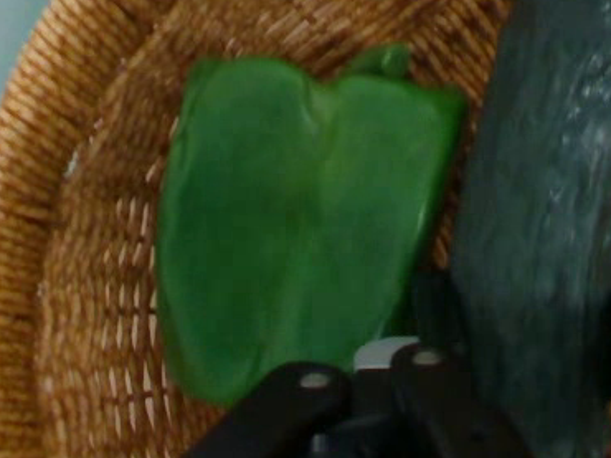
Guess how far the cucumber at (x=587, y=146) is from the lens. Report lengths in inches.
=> around 6.5 inches
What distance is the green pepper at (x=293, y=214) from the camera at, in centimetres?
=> around 20.1 centimetres
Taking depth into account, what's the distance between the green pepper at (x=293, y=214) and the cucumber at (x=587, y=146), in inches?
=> around 2.4 inches
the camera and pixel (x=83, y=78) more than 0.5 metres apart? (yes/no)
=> no
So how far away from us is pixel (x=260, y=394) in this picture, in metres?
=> around 0.143 metres
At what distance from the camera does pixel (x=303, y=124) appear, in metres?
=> around 0.199 metres
